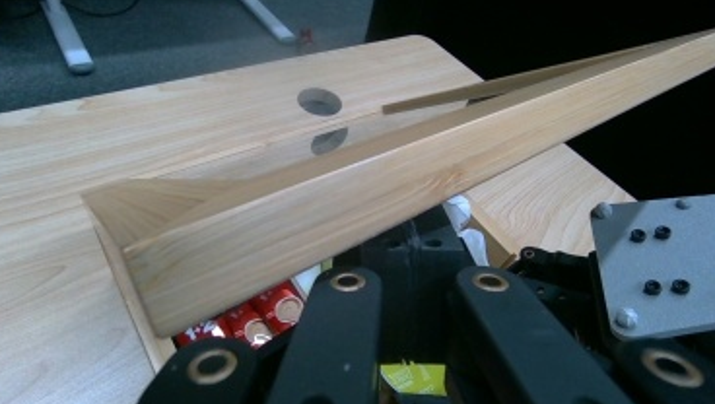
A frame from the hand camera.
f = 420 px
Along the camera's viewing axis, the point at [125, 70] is 146 cm out.
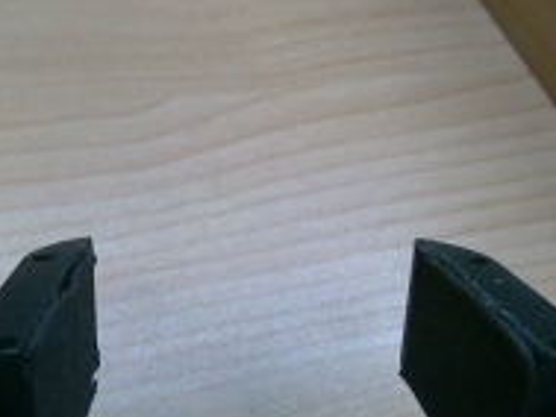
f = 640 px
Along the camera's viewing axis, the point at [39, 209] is 14 cm out.
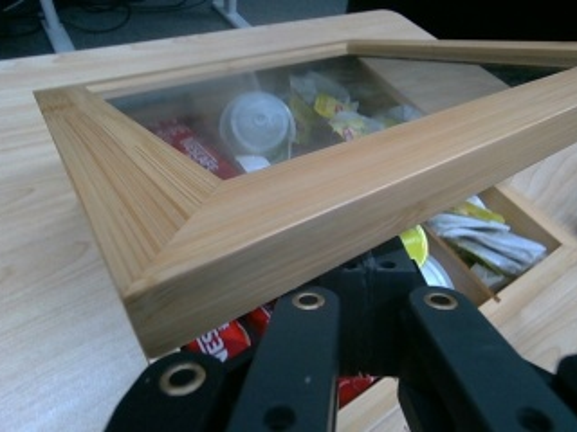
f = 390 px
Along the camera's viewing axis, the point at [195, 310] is 7 cm out.
